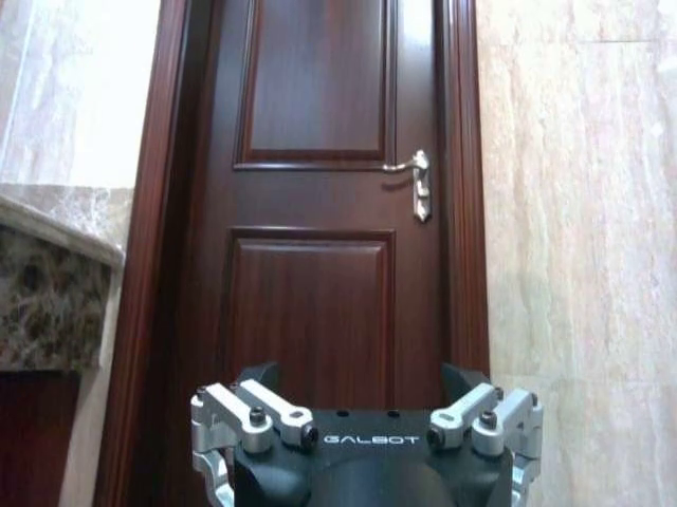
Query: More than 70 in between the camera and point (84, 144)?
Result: No
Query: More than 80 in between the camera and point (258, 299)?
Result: No
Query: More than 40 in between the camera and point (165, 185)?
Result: No
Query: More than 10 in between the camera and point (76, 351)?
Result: Yes
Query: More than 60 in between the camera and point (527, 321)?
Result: No
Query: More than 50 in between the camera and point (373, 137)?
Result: No
